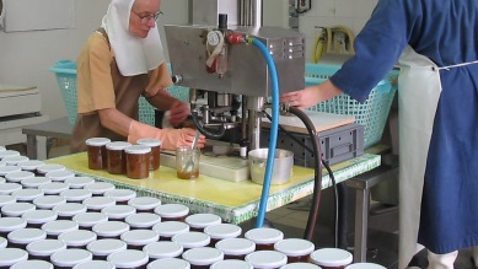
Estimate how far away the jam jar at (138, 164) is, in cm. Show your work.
Edges: (138, 144), (138, 179)
Physical span ≈ 9.9 cm
Apparent span = 179 − 144 = 35 px
Focal length ≈ 720 px
Depth = focal length × physical span / apparent span = 720 × 9.9 / 35 = 203.7 cm
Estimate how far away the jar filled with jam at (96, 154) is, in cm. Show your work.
Edges: (98, 137), (98, 170)
Physical span ≈ 9.6 cm
Apparent span = 170 − 137 = 33 px
Depth = focal length × physical span / apparent span = 720 × 9.6 / 33 = 209.5 cm
